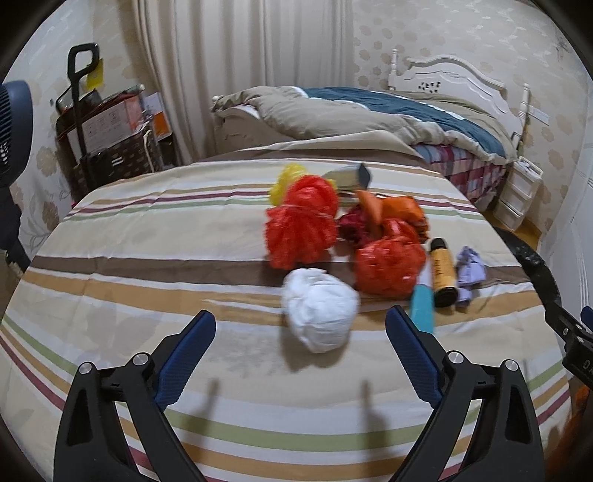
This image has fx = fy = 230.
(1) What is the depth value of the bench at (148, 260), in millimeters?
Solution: roughly 203 mm
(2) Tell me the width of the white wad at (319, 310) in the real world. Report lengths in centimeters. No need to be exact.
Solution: roughly 5 cm
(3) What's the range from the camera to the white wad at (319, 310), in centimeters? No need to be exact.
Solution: roughly 13 cm
